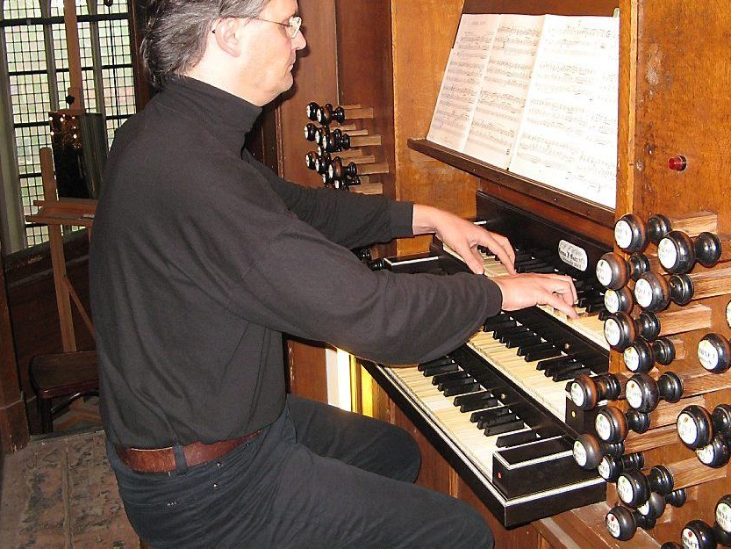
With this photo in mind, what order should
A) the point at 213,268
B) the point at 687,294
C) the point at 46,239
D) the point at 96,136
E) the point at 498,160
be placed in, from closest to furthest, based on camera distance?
the point at 687,294 → the point at 213,268 → the point at 498,160 → the point at 96,136 → the point at 46,239

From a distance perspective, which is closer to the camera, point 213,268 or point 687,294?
point 687,294

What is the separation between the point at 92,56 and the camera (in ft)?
36.1

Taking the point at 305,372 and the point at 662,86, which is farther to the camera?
the point at 305,372

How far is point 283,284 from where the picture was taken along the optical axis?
5.22ft

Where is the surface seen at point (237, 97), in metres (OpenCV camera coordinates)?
(-0.29, -0.40, 1.87)

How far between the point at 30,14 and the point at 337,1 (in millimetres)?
8263

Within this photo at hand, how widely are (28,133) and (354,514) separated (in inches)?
411

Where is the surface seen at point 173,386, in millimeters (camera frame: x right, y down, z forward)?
(-409, 237, 1786)

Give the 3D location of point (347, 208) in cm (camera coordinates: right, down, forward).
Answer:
(-6, -20, 251)

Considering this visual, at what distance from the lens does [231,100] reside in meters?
1.86

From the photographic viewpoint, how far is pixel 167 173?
1.69 metres

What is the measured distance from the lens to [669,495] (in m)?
1.60

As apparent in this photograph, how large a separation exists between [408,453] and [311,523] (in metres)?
0.59

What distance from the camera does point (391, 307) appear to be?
1655 millimetres

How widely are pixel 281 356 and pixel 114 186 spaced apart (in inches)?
20.7

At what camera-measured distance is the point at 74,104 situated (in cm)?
596

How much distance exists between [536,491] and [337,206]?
111 cm

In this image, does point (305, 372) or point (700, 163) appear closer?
point (700, 163)

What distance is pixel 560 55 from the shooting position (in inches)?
83.3

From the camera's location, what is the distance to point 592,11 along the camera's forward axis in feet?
6.65

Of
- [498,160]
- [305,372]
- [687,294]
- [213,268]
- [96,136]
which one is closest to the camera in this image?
[687,294]

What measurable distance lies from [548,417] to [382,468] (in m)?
0.60
